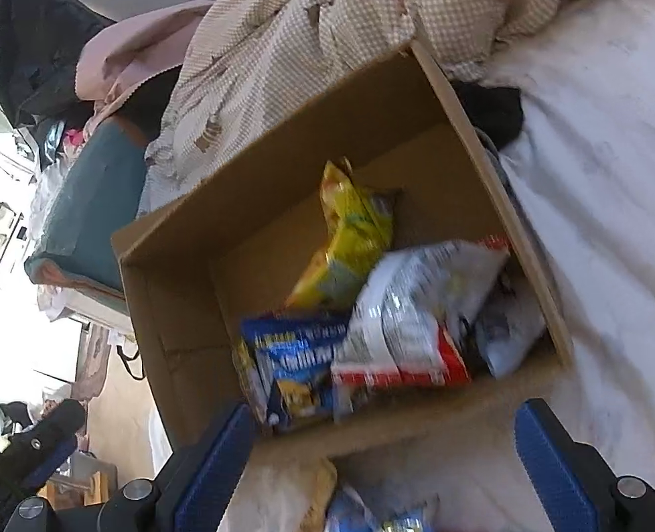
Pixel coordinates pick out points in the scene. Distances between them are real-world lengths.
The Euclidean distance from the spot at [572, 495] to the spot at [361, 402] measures 21.1 cm.
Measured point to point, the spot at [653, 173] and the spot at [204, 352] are 38.2 cm apart.
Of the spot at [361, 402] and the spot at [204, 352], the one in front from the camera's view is the spot at [361, 402].
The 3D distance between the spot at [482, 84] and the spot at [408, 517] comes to 37.2 cm.
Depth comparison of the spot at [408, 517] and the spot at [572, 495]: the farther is the spot at [408, 517].
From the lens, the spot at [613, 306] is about 20.1 cm away.
